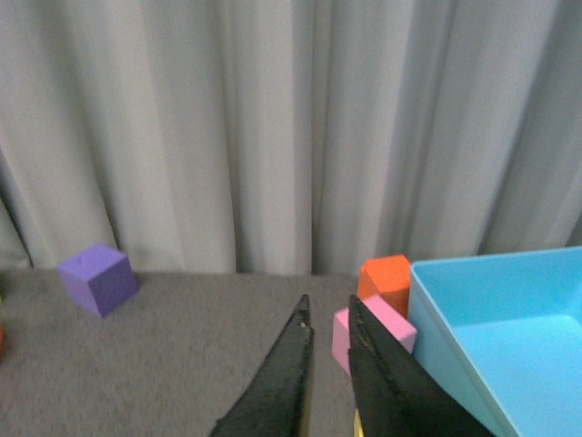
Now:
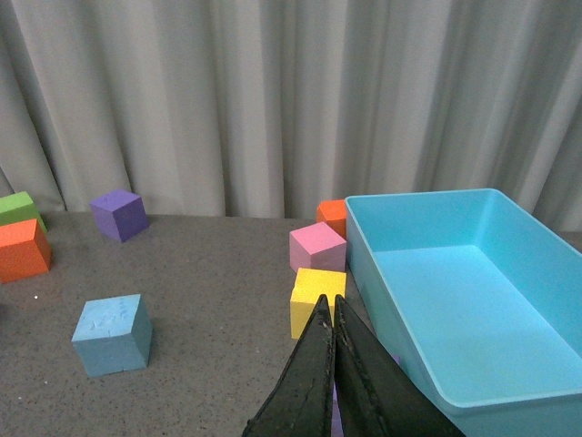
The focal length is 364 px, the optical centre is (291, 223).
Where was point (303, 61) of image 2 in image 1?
[342, 77]
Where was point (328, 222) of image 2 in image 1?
[384, 296]
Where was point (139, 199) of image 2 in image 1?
[124, 260]
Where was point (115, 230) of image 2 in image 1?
[92, 303]
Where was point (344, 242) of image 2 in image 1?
[412, 330]
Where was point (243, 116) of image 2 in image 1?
[262, 149]
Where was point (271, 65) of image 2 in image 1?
[303, 83]
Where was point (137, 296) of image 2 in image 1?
out of view
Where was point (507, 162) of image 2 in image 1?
out of view
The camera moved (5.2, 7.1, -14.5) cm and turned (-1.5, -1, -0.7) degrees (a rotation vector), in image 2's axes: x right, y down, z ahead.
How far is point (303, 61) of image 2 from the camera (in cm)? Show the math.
Match in image 1: (342, 77)
Lens distortion: small
Without the rotation = (342, 77) rotated by (1.5, 1, 0.7) degrees = (351, 66)
Shift in x = 351 - 303 = 48 px
Pixels from centre = 351 - 291 = 60 px
Depth = (focal length × move right - pixels from centre × move ahead) / shift = (364 × 5.2 - 60 × (-14.5)) / 48 = (1892.8 - (-870)) / 48 = 2762.8 / 48 = 57.6 cm
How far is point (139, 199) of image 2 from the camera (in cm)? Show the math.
Match in image 1: (124, 260)
Lens distortion: small
Without the rotation = (124, 260) rotated by (1.5, 1, 0.7) degrees = (132, 248)
Shift in y = 248 - 199 = 49 px
Pixels from centre = 248 - 223 = 25 px
Depth = (focal length × move down - pixels from centre × move ahead) / shift = (364 × 7.1 - 25 × (-14.5)) / 49 = (2584.4 - (-362.5)) / 49 = 2946.9 / 49 = 60.1 cm
